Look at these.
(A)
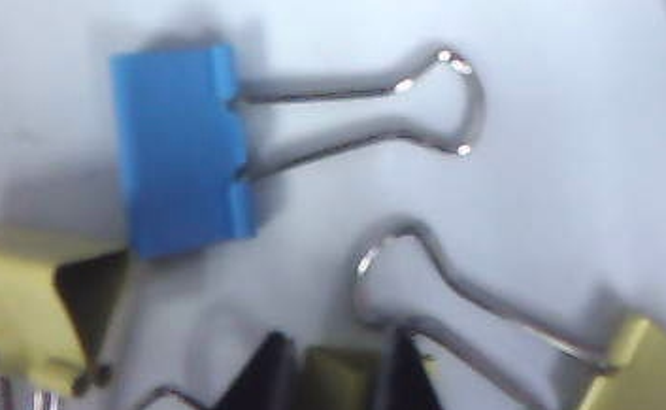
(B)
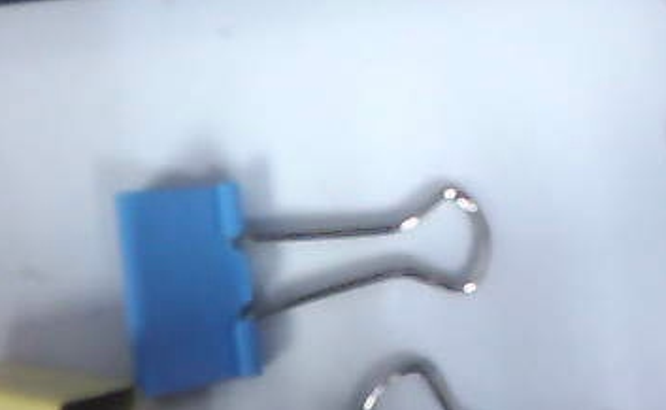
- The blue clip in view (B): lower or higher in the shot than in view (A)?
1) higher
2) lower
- 2) lower
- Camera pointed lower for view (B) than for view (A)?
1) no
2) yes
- 1) no
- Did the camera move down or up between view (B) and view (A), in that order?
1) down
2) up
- 1) down
